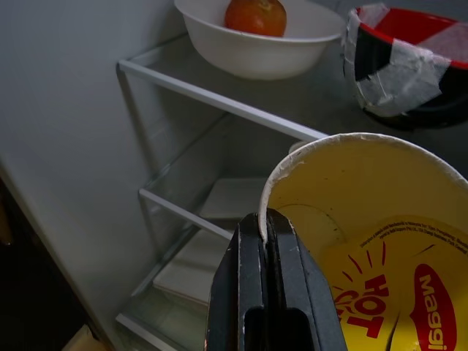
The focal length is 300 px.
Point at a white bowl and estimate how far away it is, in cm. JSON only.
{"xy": [256, 44], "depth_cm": 23.2}
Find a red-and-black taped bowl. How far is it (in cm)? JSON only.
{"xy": [409, 59], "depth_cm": 19.0}
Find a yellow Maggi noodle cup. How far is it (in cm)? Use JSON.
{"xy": [365, 219], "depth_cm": 14.1}
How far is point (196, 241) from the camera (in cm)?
55.4
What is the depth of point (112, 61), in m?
0.28
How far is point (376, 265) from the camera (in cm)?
13.7
